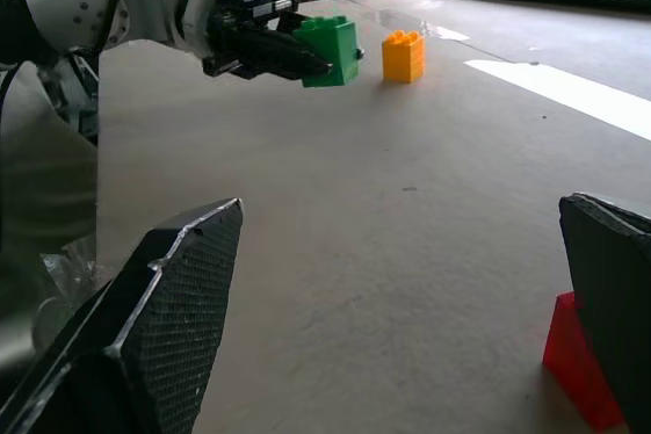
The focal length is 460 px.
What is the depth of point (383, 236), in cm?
25.3
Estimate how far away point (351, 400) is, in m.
0.174
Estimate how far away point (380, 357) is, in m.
0.189
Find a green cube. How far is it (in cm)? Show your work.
Pixel: (330, 35)
Endpoints: (323, 18), (328, 85)
Apparent span = sqrt((328 - 323)^2 + (85 - 18)^2) = 67 px
Actual span: about 4.9 cm
Distance = focal length * actual span / apparent span = 460 * 4.9 / 67 = 33.6 cm
